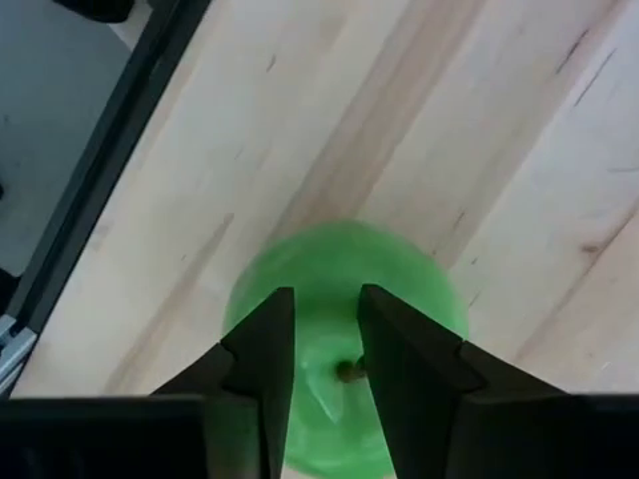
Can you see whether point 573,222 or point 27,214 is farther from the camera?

point 27,214

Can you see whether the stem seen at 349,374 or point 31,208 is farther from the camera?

point 31,208

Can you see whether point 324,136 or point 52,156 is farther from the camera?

point 52,156

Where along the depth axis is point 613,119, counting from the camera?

168 millimeters

